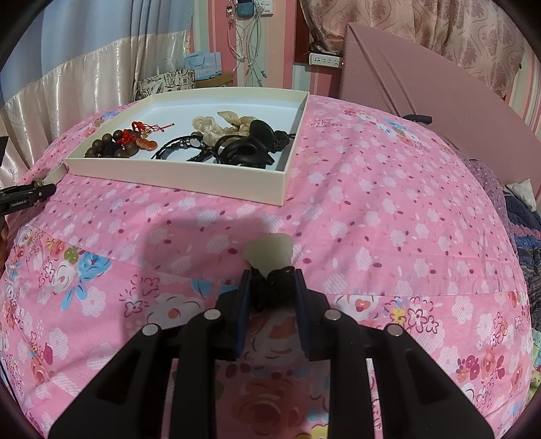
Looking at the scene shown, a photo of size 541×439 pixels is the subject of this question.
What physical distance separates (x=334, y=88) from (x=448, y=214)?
0.982 metres

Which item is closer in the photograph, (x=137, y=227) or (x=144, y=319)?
(x=144, y=319)

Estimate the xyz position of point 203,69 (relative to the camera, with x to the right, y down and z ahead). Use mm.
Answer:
(-317, -709, 740)

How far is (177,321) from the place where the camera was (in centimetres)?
10.4

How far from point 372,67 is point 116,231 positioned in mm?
1026

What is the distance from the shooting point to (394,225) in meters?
0.153

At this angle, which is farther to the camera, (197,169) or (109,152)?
(109,152)

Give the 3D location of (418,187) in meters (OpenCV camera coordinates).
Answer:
(0.163, -0.038, 0.187)

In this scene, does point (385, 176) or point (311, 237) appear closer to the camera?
point (311, 237)

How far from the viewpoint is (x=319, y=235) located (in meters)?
0.147

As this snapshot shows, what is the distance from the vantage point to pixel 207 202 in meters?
0.170

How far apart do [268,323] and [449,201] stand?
0.773 feet

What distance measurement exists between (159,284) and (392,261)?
6.40 inches

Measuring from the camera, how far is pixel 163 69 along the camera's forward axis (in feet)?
2.254

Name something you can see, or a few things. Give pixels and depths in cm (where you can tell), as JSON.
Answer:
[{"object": "white tray", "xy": [216, 184], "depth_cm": 16.4}, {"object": "pale jade-like pendant", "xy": [269, 253], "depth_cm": 13.4}, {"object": "pink floral bedspread", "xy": [389, 203], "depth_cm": 16.9}, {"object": "brown wooden bead bracelet", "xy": [108, 144]}]

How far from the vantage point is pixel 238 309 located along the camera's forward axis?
79 mm

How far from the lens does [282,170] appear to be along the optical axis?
0.643ft

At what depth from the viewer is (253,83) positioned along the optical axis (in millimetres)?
916
